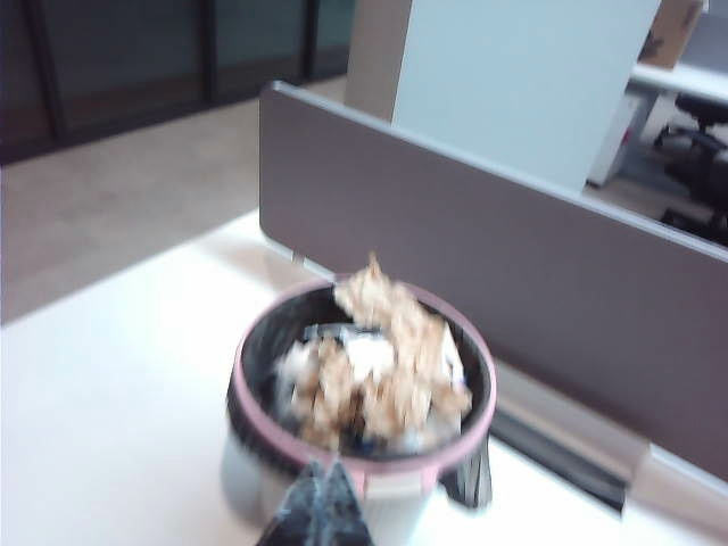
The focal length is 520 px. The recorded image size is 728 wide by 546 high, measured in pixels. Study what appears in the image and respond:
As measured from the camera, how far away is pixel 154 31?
3115 mm

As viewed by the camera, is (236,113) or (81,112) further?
(236,113)

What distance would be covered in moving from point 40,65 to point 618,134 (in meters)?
3.153

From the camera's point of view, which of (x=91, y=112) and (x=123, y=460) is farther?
(x=91, y=112)

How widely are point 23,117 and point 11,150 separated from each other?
0.597 feet

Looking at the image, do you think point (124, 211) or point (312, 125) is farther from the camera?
point (124, 211)

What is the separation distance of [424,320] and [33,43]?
2.936 m

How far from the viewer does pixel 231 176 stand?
2.892 m

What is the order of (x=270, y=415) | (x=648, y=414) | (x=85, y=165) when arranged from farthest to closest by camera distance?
(x=85, y=165) → (x=648, y=414) → (x=270, y=415)

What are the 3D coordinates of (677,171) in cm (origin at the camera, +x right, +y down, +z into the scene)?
(153.4, -50.1, 259.9)

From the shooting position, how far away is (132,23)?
2.986 metres

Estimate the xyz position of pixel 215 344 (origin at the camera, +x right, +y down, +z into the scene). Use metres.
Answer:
(-0.253, 0.119, 0.845)

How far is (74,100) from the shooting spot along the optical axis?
2892 mm

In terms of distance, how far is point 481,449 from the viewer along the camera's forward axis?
1.513ft

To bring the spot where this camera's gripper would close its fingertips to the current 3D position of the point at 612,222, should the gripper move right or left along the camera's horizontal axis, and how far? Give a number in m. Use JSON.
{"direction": "right", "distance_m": 0.307}

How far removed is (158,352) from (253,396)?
423 mm

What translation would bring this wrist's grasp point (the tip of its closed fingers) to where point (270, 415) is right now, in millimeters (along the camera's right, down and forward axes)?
(-77, 87, 349)

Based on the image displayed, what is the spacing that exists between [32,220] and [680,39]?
11.351 feet

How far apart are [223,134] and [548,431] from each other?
120.16 inches

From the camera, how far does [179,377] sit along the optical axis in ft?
2.567

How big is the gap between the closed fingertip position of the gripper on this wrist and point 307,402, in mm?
392

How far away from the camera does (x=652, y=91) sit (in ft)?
9.933

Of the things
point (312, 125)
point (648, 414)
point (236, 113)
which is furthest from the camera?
point (236, 113)

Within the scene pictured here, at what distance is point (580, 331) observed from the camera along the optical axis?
73.3 cm

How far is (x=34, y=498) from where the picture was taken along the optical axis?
1.990 ft

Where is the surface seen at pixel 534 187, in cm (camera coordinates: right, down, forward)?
(21.5, -11.1, 68.0)

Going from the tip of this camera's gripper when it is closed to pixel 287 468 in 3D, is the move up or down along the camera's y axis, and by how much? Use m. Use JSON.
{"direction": "down", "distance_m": 0.120}
